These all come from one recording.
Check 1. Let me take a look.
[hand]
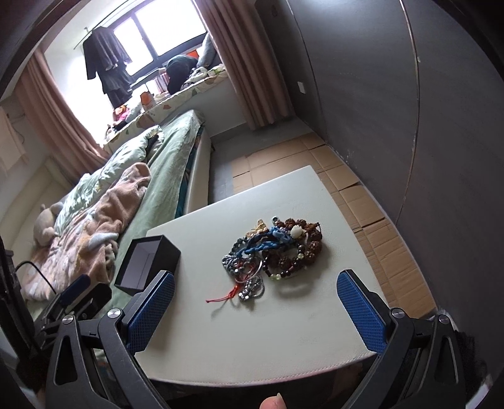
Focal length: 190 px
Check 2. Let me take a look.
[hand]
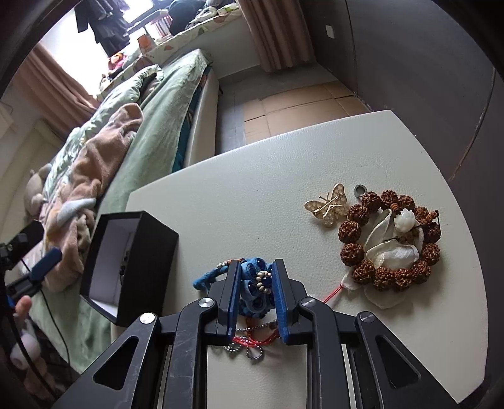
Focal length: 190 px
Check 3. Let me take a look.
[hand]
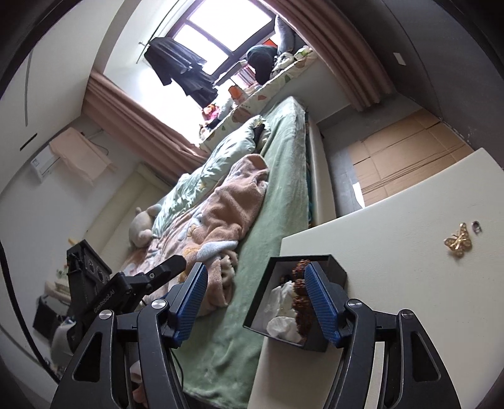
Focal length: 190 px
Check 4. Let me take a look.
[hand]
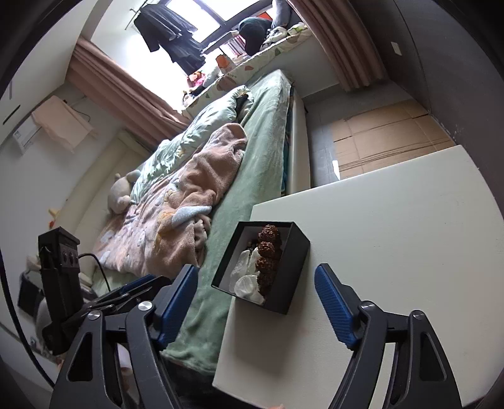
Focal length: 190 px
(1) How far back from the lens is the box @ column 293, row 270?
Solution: approx. 9.6 inches
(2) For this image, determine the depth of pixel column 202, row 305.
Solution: approx. 13.2 inches
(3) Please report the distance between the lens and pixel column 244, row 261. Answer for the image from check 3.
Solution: approx. 17.0 inches
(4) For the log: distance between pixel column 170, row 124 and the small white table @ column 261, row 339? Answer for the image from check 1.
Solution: approx. 60.7 inches
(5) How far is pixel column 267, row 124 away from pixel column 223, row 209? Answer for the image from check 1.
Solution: approx. 60.1 inches
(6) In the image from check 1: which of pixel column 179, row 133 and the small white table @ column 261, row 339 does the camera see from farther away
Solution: pixel column 179, row 133
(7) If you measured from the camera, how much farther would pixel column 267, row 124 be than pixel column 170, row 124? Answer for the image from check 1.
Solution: approx. 14.7 inches
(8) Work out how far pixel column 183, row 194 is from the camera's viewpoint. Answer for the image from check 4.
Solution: approx. 21.0 inches
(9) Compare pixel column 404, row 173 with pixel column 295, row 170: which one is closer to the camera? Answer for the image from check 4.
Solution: pixel column 404, row 173
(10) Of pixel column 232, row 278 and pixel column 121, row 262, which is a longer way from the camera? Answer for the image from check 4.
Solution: pixel column 121, row 262
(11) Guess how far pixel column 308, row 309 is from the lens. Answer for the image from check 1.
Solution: approx. 8.6 inches
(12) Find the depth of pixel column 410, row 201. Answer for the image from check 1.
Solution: approx. 19.8 inches
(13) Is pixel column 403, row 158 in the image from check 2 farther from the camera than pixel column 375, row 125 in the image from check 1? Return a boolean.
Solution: false
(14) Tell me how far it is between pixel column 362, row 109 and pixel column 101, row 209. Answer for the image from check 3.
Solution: approx. 109.7 inches
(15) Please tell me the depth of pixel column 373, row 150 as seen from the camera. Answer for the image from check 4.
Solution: approx. 32.2 inches
